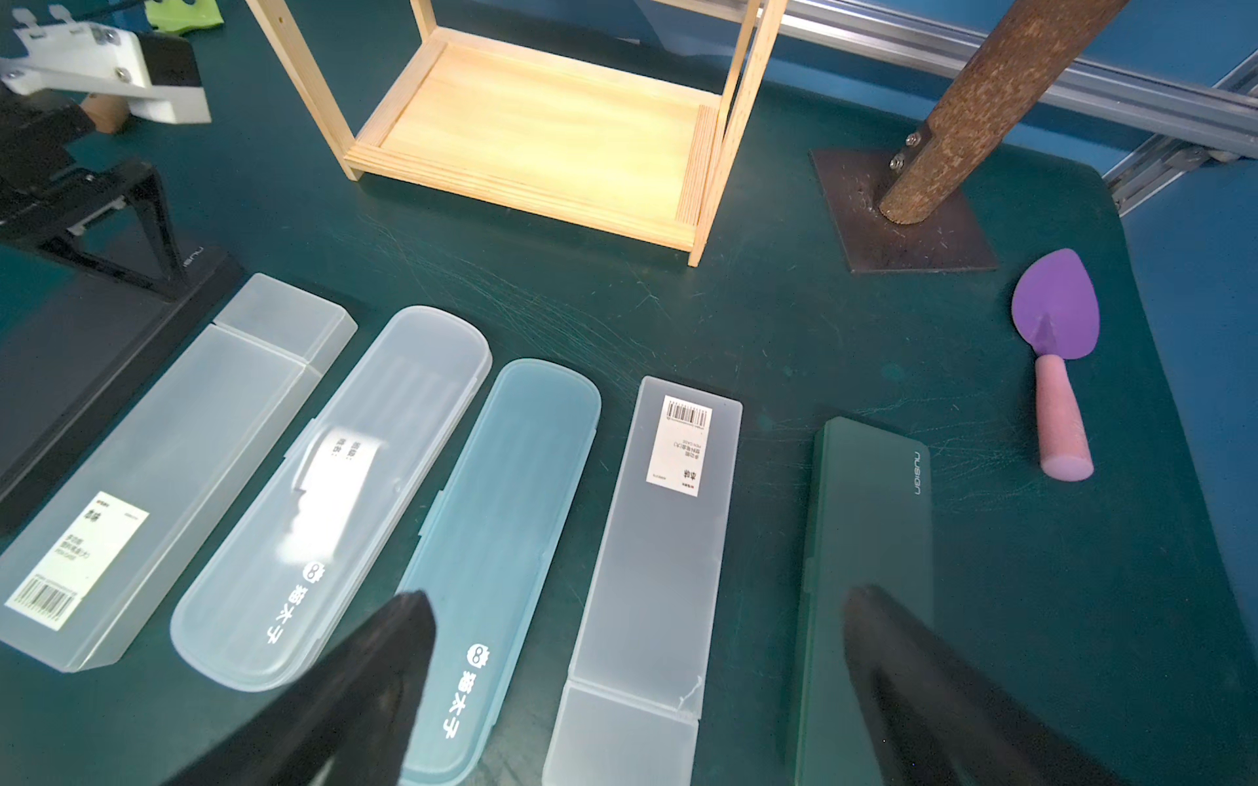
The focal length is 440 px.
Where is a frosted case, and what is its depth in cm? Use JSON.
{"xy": [666, 545], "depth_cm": 26.6}
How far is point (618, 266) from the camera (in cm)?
37.7
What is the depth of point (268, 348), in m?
0.301
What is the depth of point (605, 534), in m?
0.267
